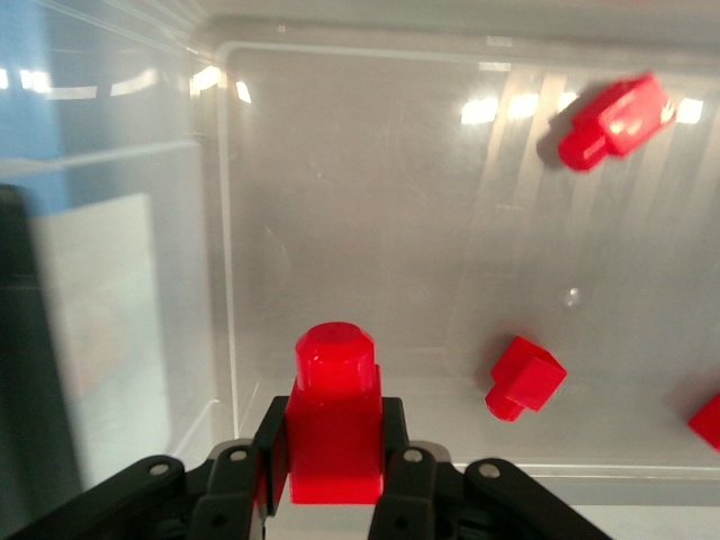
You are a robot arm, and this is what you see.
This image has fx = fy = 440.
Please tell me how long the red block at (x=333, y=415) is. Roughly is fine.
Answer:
0.06 meters
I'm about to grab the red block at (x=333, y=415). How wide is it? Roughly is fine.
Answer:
0.03 meters
